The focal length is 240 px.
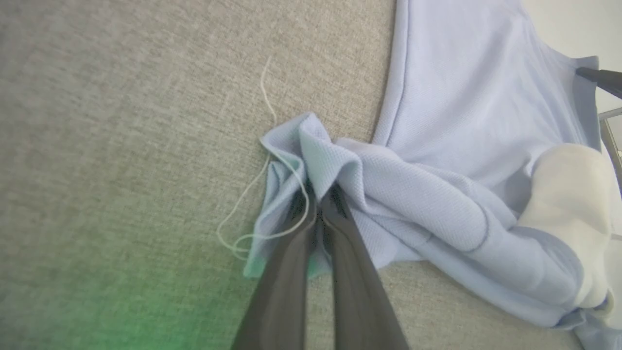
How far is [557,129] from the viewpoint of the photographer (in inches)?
8.68

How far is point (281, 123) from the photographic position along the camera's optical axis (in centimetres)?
9.8

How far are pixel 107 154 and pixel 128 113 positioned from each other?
0.047 ft

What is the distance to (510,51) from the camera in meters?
0.198

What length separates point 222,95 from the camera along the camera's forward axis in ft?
0.289

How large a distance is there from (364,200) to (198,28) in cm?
9.5

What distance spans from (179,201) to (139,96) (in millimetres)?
36

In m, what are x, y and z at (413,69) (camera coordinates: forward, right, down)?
(0.140, 0.061, -0.057)

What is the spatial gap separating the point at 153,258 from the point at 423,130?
14.0 cm

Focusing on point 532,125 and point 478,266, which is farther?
point 532,125

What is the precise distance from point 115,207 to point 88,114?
0.030 m

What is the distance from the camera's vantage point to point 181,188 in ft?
0.266

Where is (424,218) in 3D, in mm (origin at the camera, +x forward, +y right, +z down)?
(106, 52, 23)

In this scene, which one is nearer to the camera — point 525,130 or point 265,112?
point 265,112

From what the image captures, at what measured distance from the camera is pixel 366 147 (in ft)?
0.356

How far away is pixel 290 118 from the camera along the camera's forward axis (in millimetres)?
101

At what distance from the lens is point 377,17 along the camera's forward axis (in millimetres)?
134

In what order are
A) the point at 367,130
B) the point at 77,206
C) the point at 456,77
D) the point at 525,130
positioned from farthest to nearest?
the point at 525,130 > the point at 456,77 > the point at 367,130 > the point at 77,206

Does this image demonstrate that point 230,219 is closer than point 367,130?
Yes

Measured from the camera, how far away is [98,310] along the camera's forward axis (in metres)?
0.070

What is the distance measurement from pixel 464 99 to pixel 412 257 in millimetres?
111

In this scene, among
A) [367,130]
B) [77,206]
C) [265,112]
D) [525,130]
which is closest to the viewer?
[77,206]

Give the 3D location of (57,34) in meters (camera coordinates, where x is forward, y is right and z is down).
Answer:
(0.068, -0.076, -0.040)
